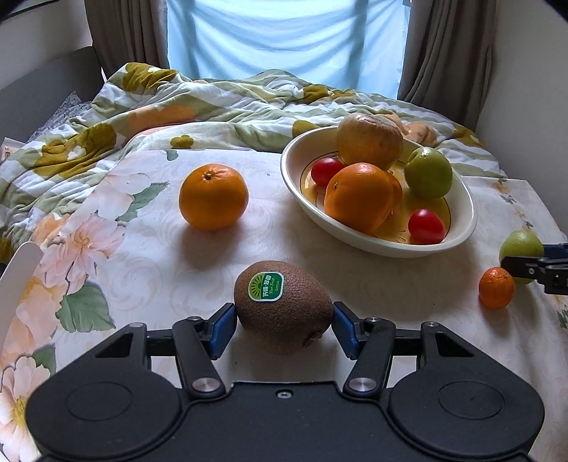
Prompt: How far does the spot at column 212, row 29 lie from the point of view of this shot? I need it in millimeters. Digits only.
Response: 1041

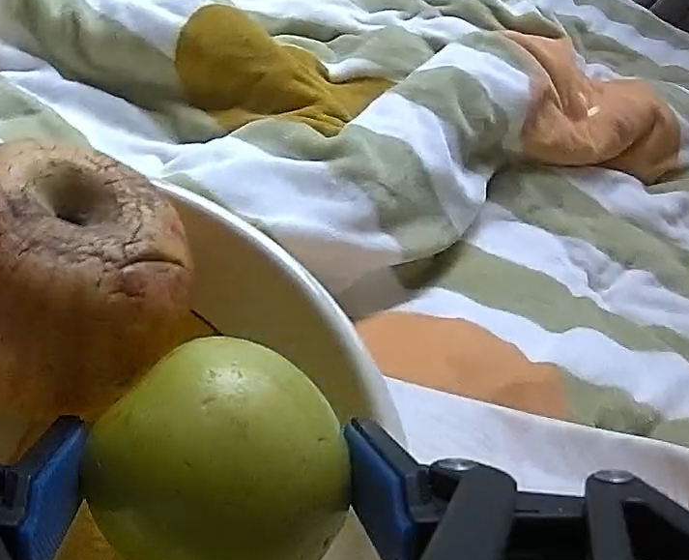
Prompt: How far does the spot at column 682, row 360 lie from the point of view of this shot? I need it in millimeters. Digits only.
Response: 486

